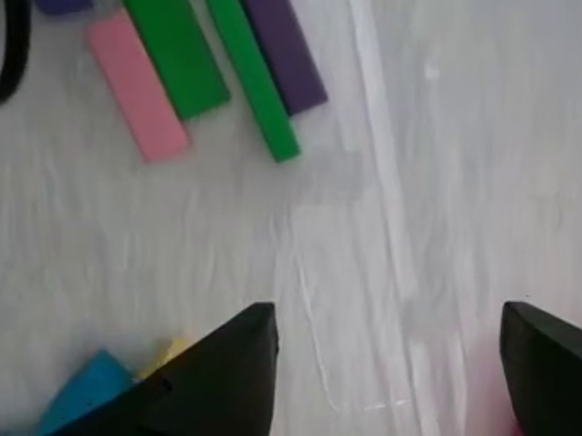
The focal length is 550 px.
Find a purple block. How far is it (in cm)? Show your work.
Location: (265, 0)
Endpoints: (261, 46), (300, 30)
Size in the image = √((300 − 261)² + (46 − 30)²) = 42 px
Actual size ≈ 2.2 cm
Depth = focal length × actual size / size in the image = 550 × 2.2 / 42 = 28.8 cm
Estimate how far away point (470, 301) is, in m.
0.34
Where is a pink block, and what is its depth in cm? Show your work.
Location: (116, 43)
Endpoints: (104, 20), (169, 156)
Size in the image = √((169 − 104)² + (156 − 20)²) = 151 px
Actual size ≈ 7.4 cm
Depth = focal length × actual size / size in the image = 550 × 7.4 / 151 = 27.0 cm
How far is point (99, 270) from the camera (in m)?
0.31
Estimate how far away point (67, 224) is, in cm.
30.4
